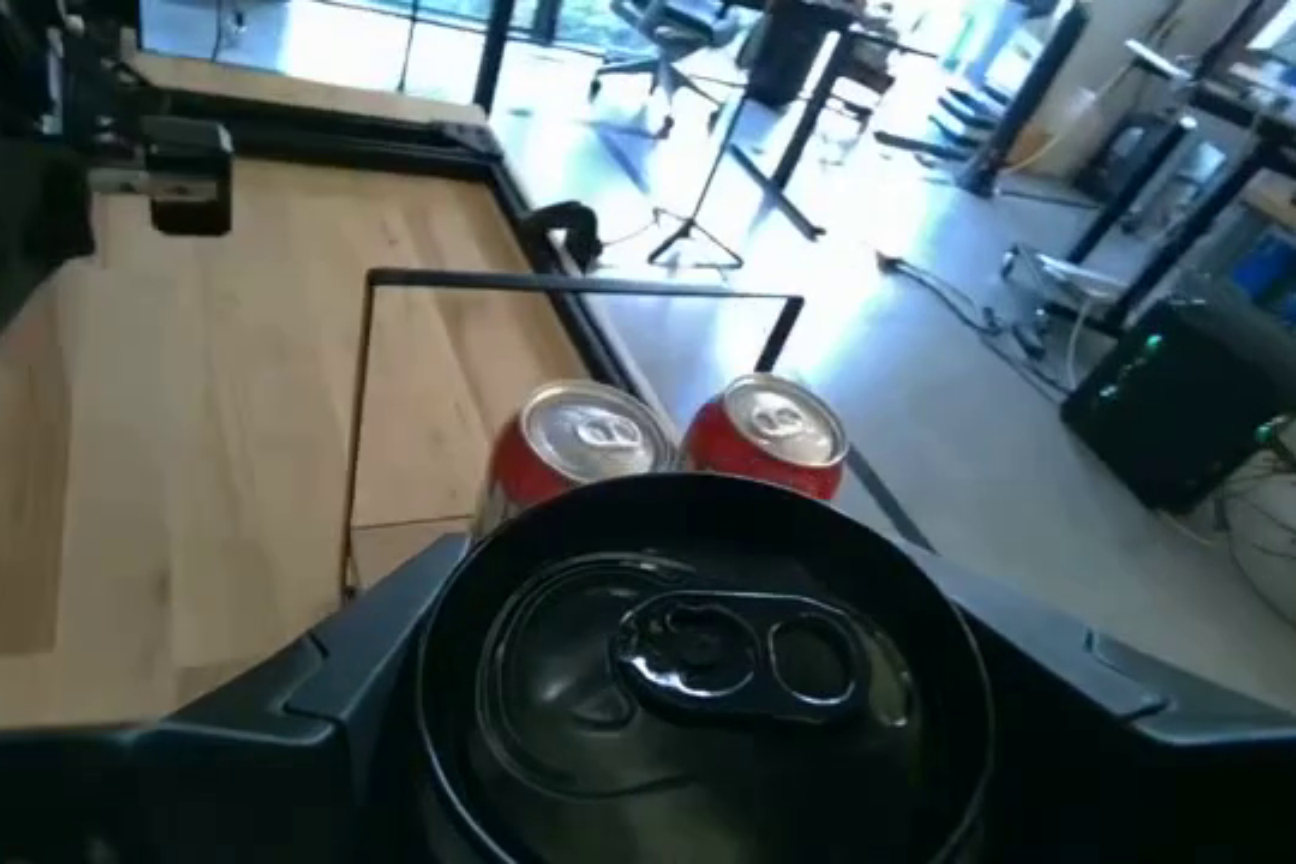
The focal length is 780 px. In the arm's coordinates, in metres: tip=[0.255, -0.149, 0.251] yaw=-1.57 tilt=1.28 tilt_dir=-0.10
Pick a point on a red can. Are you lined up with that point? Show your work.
Red can: pixel (769, 433)
Going straight down, the gripper lands at: (689, 566)
Gap right in the image ≈ 0.080 m
Gap up in the image ≈ 0.165 m
Image right, in the arm's axes = (cos(yaw), sin(yaw)) = (cos(-1.57), sin(-1.57)) = (0.001, -1.000)
Image up, in the arm's axes = (-sin(yaw), cos(yaw)) = (1.000, 0.001)
Move = gap right × image right + gap up × image up = 0.080 × (0.001, -1.000) + 0.165 × (1.000, 0.001) = (0.165, -0.080) m
Goal = tip + move = (0.255, -0.149) + (0.165, -0.080) = (0.420, -0.229) m
Distance to move = √(0.165² + (-0.080)²) = 0.183 m
Lined up (within 0.02 m)? 0.183 ≥ 0.02, so no
